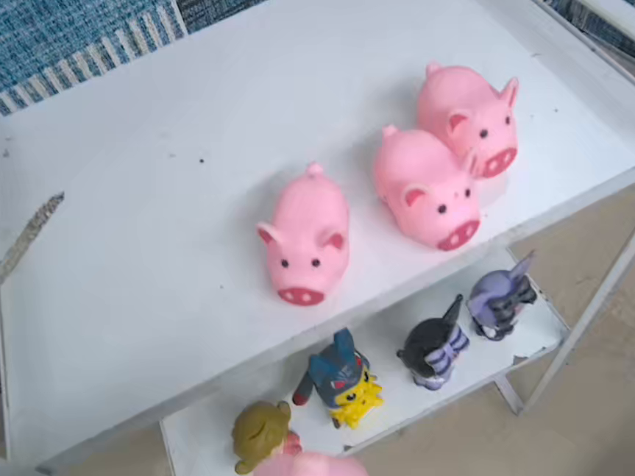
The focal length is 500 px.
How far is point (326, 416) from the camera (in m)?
0.34
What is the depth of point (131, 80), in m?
0.28
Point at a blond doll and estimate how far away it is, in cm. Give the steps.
Position in the image: (260, 430)
Edge pixels: (233, 443), (288, 427)
Apparent size = √((288 − 233)² + (443 − 427)²) = 57 px
Physical size ≈ 3.4 cm
Distance = focal length × physical size / apparent size = 500 × 3.4 / 57 = 29.8 cm
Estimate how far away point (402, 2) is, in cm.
26.9
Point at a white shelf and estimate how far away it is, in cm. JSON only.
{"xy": [124, 117], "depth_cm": 26.3}
